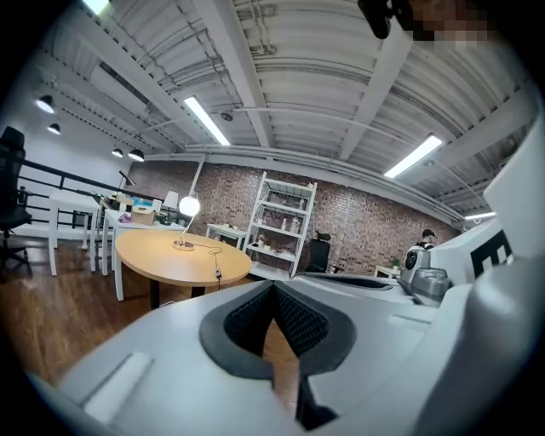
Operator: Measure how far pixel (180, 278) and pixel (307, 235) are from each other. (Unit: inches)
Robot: 97.8 in.
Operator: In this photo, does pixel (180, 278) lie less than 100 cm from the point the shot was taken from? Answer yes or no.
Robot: Yes.
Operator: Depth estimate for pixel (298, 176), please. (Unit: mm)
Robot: 2847 mm.
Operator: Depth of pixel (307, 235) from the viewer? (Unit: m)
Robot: 2.648 m.
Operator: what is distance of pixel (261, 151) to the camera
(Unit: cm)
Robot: 265.9 cm.
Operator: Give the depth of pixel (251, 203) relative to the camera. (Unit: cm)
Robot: 298.6 cm.
